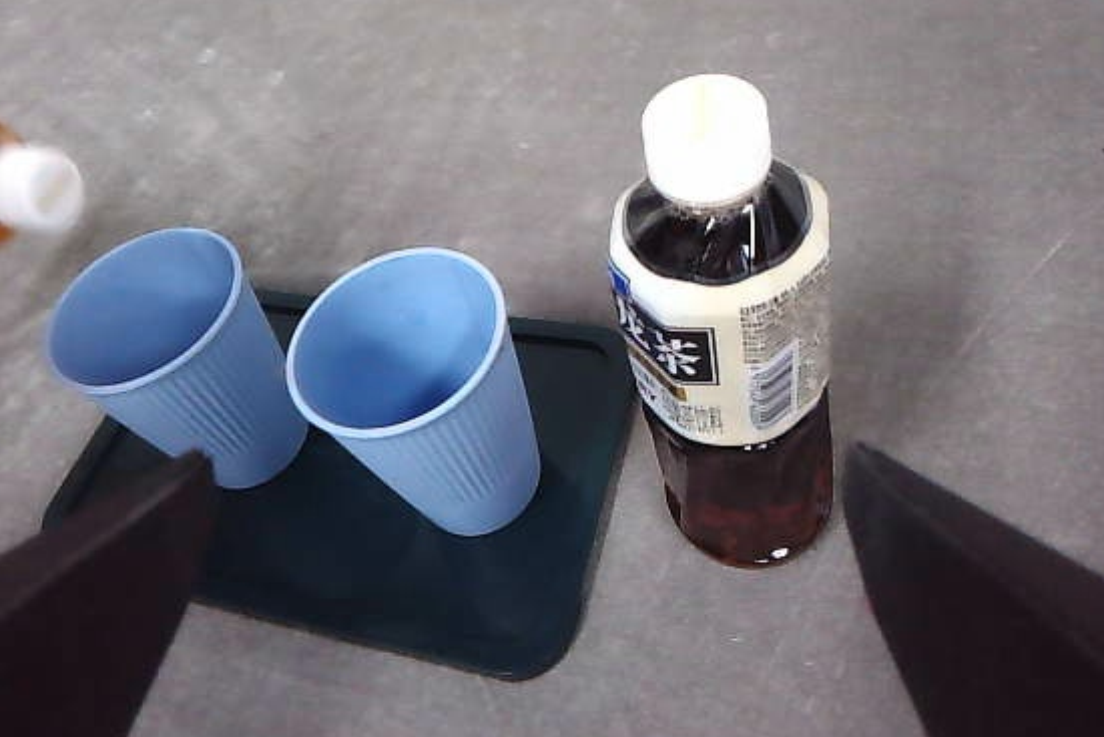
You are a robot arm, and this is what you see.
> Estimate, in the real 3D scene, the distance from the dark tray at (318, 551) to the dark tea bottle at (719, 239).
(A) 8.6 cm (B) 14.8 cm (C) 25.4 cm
C
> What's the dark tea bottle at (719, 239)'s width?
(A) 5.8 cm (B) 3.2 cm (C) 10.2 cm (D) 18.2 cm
A
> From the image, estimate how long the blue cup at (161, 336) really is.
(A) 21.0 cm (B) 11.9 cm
B
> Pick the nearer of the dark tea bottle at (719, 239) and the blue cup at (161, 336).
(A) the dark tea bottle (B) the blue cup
A
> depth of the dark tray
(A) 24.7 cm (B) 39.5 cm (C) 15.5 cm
B
